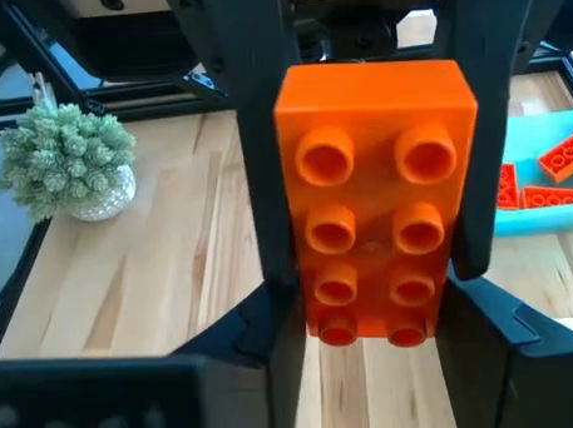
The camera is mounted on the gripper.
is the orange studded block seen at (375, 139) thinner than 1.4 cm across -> no
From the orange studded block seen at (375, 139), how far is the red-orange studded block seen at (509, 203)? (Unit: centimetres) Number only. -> 42.4
